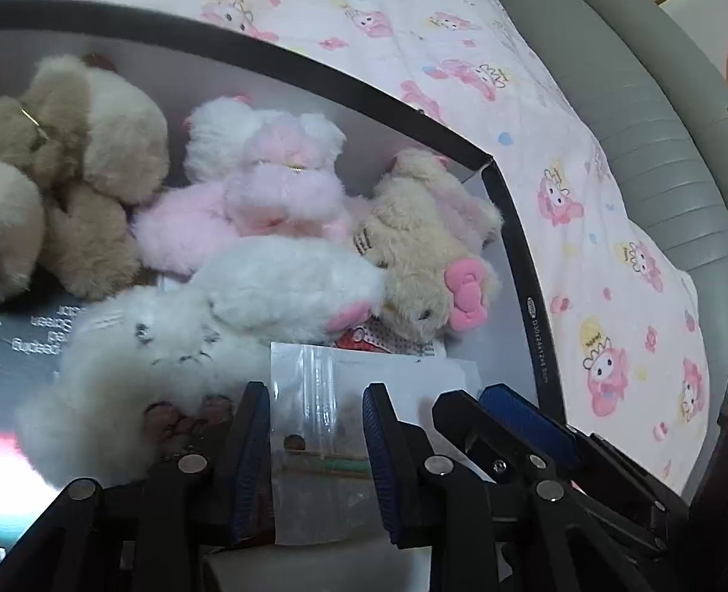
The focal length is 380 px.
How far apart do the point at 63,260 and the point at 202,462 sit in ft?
0.300

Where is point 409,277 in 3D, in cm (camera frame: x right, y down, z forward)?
(2.0, -0.8, 16.1)

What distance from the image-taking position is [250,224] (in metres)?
0.130

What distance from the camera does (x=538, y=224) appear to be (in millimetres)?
375

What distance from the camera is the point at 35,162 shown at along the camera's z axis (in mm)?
79

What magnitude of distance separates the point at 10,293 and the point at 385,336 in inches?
6.89

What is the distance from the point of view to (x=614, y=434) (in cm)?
30.8

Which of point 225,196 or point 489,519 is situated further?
point 225,196

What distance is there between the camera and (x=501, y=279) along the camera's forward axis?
0.706ft

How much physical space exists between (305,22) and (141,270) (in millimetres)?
311

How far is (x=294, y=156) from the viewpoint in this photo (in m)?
0.130

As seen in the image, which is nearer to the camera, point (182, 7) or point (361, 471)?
point (361, 471)

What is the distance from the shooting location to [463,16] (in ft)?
1.632

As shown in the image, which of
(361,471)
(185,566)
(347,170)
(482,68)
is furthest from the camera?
(482,68)

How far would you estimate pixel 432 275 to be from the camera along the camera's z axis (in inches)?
6.36

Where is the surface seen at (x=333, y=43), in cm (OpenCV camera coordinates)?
(-2.1, -24.4, 30.3)

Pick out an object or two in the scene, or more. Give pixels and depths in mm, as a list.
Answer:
- black box (511, 206): 213 mm
- cardboard tube (316, 591): 99 mm
- pink bow (467, 294): 165 mm
- bag (322, 444): 123 mm

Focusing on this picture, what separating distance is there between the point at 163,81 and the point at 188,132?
27mm
